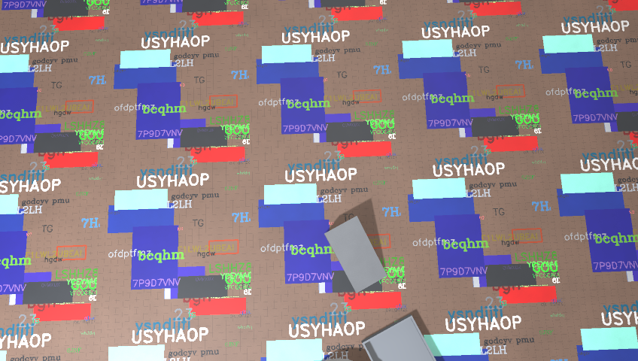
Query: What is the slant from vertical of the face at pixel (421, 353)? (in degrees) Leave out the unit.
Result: 90
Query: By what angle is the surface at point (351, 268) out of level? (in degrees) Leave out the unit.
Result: 20
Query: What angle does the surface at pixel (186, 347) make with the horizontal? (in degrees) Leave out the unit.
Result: 0
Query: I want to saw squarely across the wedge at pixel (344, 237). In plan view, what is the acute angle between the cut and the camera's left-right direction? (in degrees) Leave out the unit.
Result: 28
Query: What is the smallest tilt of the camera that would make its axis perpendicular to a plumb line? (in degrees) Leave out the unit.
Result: 81
